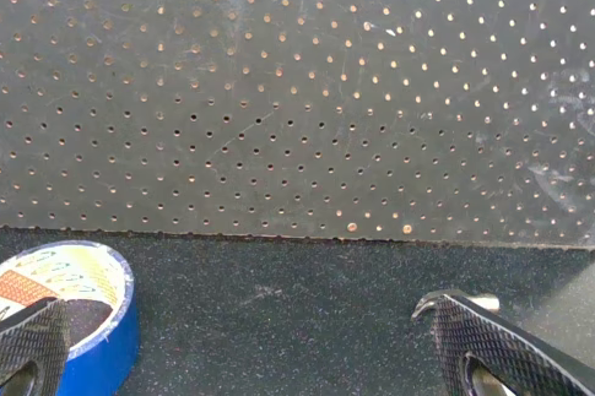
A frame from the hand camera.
Compared with the spot now at the image centre, does the tape roll at 75,271 slip out of the picture later or earlier when the camera turns right? Earlier
A crop window starts centred on the image; to move it farther from the tape roll at 75,271, should it slide right or left? Right
